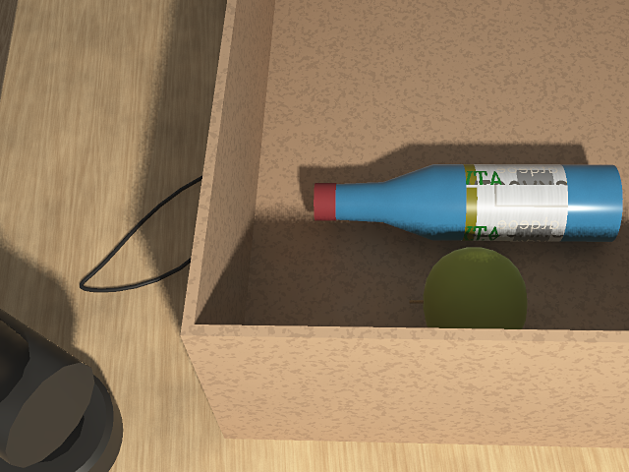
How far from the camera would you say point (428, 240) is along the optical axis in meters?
0.677

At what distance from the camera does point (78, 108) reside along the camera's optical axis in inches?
30.60

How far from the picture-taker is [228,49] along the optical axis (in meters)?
0.571

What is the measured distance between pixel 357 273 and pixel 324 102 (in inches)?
7.14

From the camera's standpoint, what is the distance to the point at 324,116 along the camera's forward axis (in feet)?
2.469

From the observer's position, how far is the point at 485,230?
638 mm

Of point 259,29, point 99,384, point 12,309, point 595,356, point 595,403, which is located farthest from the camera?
point 259,29

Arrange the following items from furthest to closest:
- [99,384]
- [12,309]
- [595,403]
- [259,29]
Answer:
[259,29]
[12,309]
[99,384]
[595,403]

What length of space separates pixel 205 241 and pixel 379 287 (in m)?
0.204

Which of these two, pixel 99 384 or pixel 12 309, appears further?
pixel 12 309

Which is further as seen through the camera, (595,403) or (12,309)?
(12,309)

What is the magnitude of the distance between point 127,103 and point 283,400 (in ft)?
1.206

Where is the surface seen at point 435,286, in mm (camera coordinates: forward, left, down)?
(581, -84, 35)

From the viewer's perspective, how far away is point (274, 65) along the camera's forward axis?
2.590ft

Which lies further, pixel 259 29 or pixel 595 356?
pixel 259 29

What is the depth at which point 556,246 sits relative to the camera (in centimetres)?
66.8

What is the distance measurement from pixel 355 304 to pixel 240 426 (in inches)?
5.31

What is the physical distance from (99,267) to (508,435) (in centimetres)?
34.3

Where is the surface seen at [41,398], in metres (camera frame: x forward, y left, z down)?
(0.484, 0.158, 0.094)

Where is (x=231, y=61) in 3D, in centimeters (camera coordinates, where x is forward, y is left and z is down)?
(57.7, 5.7, -12.0)

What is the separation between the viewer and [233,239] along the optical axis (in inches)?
23.27

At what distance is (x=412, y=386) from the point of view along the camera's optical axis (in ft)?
1.656

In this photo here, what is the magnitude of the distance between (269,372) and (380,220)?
0.203m
